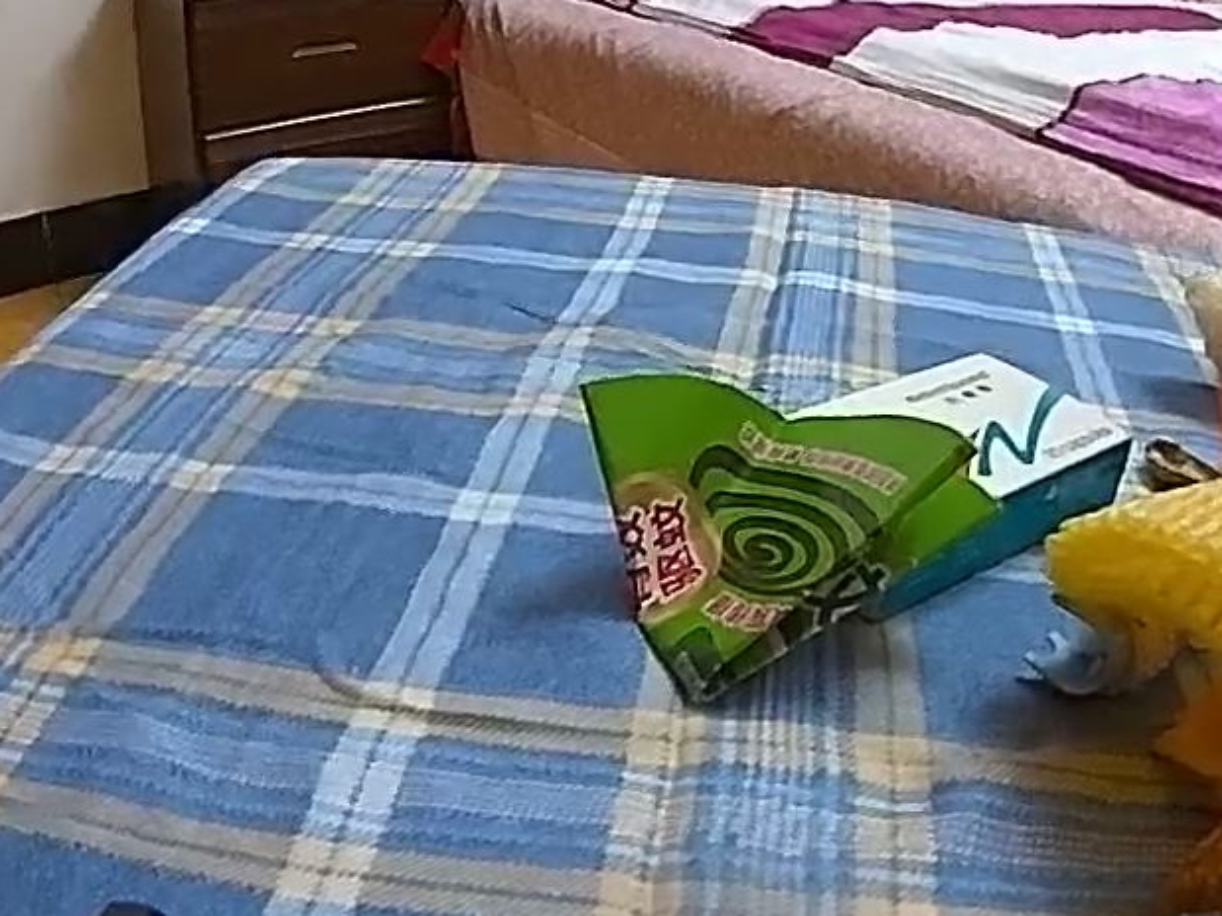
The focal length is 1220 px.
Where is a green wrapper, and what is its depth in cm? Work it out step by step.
Position in the image: (747, 516)
Edge pixels: (623, 547), (966, 464)
Size in pixels = √((966 - 623)² + (547 - 464)²) = 353 px
Actual size ≈ 6.6 cm
Distance from the camera = focal length · actual size / size in pixels = 1220 · 6.6 / 353 = 22.8 cm
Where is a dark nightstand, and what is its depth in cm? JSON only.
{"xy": [253, 52], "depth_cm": 150.9}
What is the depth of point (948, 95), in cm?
111.1
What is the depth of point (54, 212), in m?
1.75
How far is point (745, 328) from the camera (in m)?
0.35
